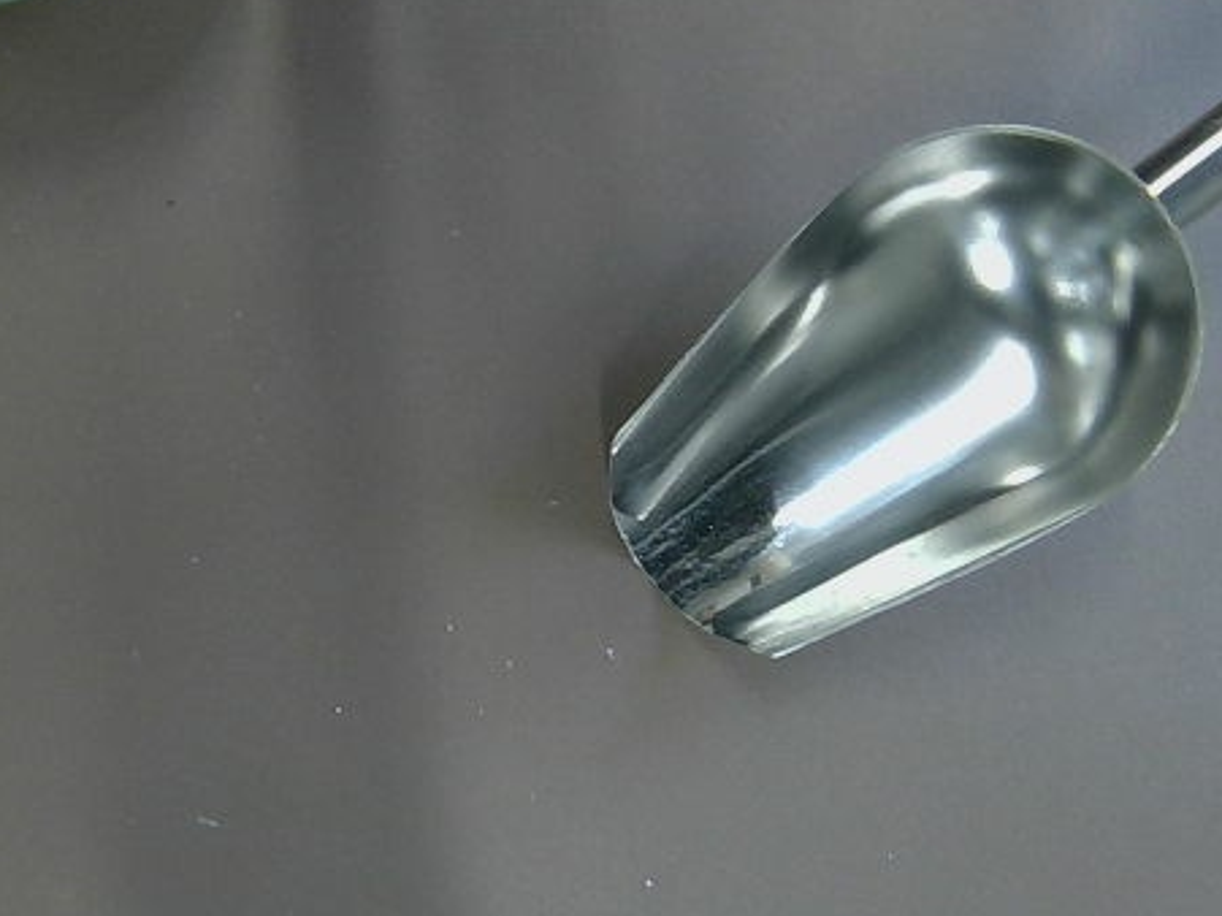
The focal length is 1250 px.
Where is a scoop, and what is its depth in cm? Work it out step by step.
Position in the image: (911, 394)
Endpoints: (919, 141), (1153, 453)
Size in pixels = sqrt((1153 - 919)^2 + (453 - 141)^2) = 390 px
True size ≈ 9.3 cm
Distance from the camera = focal length * true size / size in pixels = 1250 * 9.3 / 390 = 29.8 cm
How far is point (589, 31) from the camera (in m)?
0.336
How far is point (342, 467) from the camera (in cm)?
33.8
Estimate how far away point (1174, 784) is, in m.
0.333
